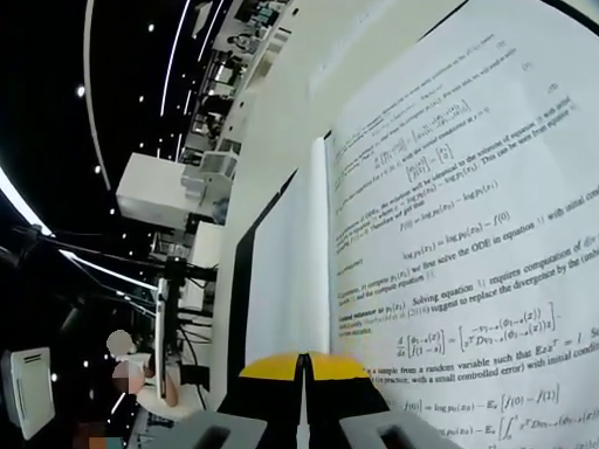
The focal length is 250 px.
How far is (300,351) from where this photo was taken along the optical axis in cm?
14.0

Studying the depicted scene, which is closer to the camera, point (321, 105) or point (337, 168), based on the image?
point (337, 168)

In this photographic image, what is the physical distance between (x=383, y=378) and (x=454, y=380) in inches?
1.27

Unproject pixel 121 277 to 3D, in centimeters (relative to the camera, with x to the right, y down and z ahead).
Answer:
(-39.0, 10.7, 42.7)

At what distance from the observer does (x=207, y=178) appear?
11.196 feet

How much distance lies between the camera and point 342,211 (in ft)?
0.452

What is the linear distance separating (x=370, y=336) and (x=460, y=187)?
0.229 feet

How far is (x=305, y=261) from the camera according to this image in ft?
0.538

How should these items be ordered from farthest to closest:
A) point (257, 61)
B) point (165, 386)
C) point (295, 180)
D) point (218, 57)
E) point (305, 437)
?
1. point (218, 57)
2. point (257, 61)
3. point (165, 386)
4. point (295, 180)
5. point (305, 437)

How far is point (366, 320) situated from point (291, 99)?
0.359 meters

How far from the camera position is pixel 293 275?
0.594 feet

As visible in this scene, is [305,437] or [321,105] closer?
[305,437]

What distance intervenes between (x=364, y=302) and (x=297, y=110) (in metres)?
0.288

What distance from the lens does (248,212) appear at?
16.11 inches

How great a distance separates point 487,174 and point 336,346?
0.102 metres

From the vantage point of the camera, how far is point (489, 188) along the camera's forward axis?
0.064 meters

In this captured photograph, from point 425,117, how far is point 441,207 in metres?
0.046

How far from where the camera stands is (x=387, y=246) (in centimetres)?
10.0

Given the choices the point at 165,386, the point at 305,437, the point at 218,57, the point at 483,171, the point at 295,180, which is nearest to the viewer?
the point at 483,171

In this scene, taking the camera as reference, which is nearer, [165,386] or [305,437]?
[305,437]

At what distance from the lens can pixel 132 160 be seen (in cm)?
388.8

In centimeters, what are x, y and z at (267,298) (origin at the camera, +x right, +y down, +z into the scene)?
(-3.1, 7.1, 22.8)

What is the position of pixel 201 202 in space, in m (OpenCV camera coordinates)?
(-1.657, -0.391, 3.969)
